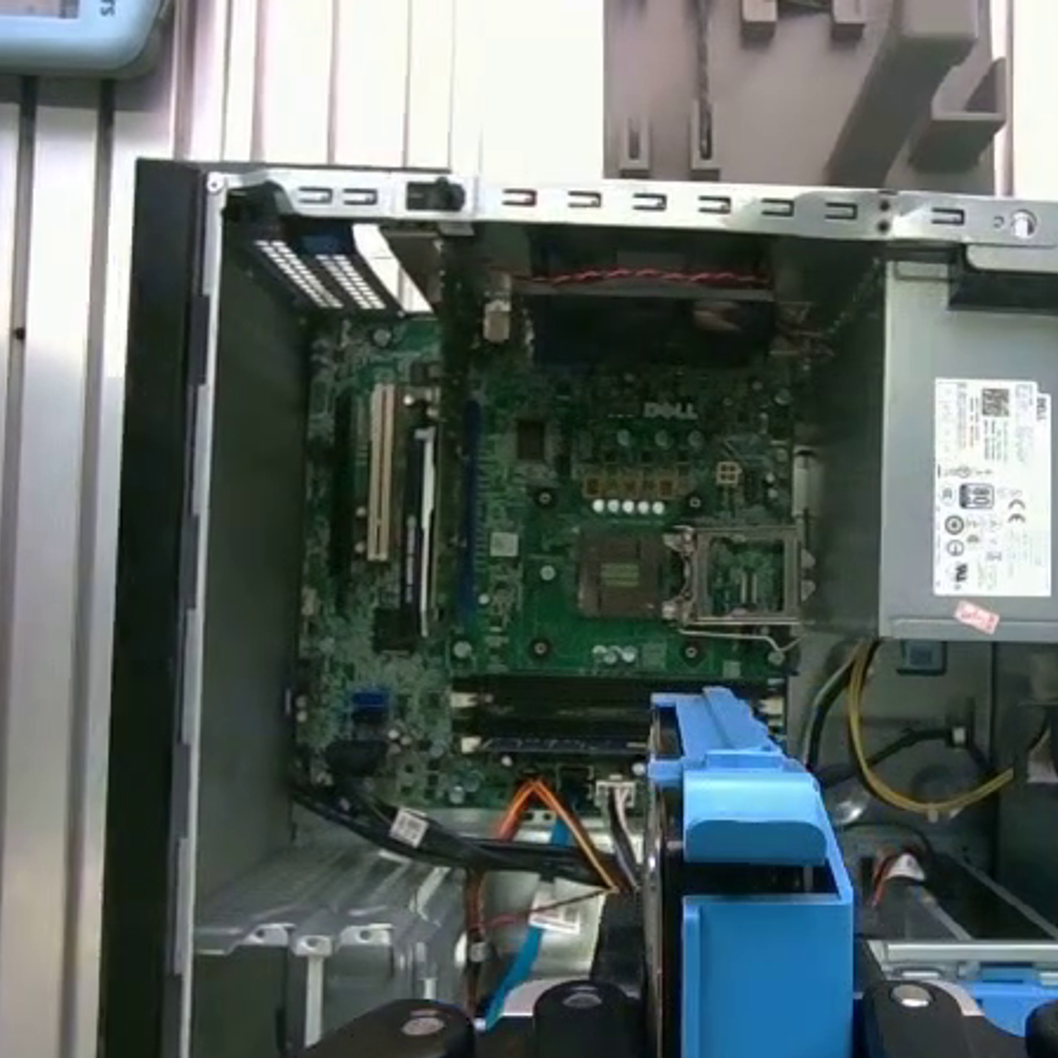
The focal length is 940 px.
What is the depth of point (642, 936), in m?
0.140
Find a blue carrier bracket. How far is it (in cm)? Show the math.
Position in the image: (764, 955)
Opposite edges: (681, 912), (852, 896)
Apparent size = √((852 - 681)² + (912 - 896)²) = 172 px
Physical size ≈ 2.1 cm
Distance from the camera = focal length · physical size / apparent size = 940 · 2.1 / 172 = 11.5 cm
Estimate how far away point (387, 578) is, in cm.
46.4
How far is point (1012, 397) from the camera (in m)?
0.335
